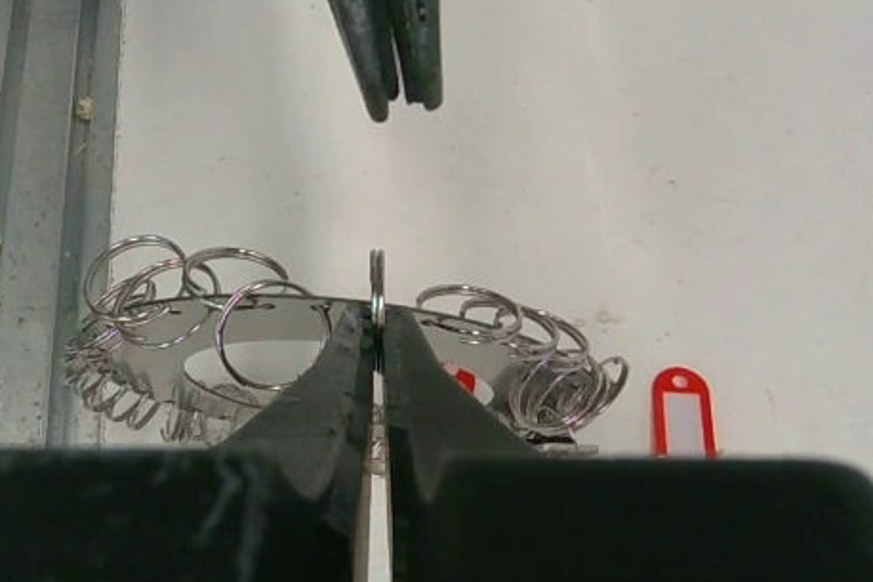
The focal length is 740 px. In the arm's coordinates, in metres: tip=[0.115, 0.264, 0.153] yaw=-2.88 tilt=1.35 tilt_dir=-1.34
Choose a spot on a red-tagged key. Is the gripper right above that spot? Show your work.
Red-tagged key: at (683, 428)
Spot straight below the gripper: (324, 452)
Error right in the image ≈ 0.143 m
Error up in the image ≈ 0.013 m
Image right, in the arm's axes = (cos(yaw), sin(yaw)) = (cos(-2.88), sin(-2.88)) = (-0.966, -0.259)
Image up, in the arm's axes = (-sin(yaw), cos(yaw)) = (0.259, -0.966)
Move = error right × image right + error up × image up = 0.143 × (-0.966, -0.259) + 0.013 × (0.259, -0.966) = (-0.135, -0.050) m
New position = tip + move = (0.115, 0.264) + (-0.135, -0.050) = (-0.020, 0.214) m
Distance to move = √((-0.135)² + (-0.050)²) = 0.144 m
Lined up (within 0.02 m)? 0.144 ≥ 0.02, so no
